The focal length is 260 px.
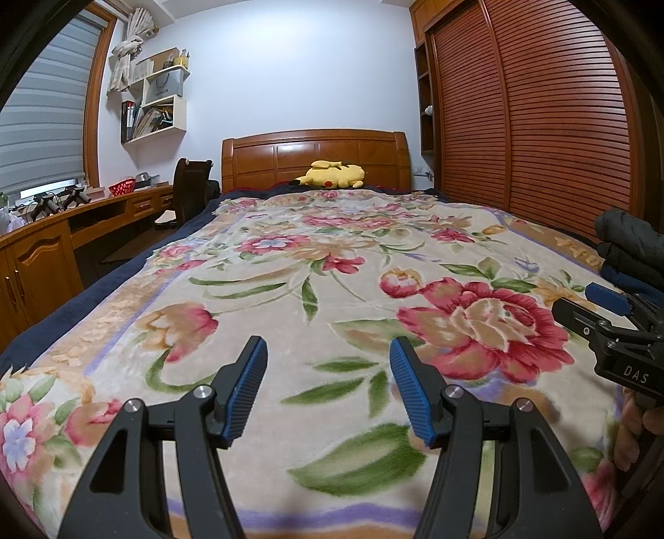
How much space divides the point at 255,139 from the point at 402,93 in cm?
127.5

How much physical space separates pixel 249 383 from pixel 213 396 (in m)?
0.018

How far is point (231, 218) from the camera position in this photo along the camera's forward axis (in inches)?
44.91

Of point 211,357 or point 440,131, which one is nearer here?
point 211,357

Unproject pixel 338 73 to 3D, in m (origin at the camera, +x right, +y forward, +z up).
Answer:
(0.063, 1.583, 1.629)

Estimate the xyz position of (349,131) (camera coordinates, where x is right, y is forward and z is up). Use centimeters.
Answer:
(14.6, 174.7, 111.7)

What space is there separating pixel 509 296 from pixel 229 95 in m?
2.193

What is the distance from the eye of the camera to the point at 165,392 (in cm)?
20.5

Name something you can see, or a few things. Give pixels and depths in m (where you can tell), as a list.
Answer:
- floral blanket (332, 265): 0.525 m
- chair (189, 191): 1.169 m
- yellow plush toy (332, 176): 1.592 m
- wooden desk (50, 245)
- slatted wardrobe (540, 125)
- wooden headboard (316, 156): 1.745 m

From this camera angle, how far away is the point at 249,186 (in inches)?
68.10

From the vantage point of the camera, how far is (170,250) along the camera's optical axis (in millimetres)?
707

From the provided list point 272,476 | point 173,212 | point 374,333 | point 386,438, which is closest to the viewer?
point 272,476

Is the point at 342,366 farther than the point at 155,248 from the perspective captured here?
No

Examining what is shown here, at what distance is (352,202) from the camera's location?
54.34 inches

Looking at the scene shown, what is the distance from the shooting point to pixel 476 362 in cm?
23.6

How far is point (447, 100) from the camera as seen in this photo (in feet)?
4.167

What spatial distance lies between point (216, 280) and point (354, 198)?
1164 millimetres

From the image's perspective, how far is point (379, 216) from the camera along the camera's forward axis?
1047 millimetres
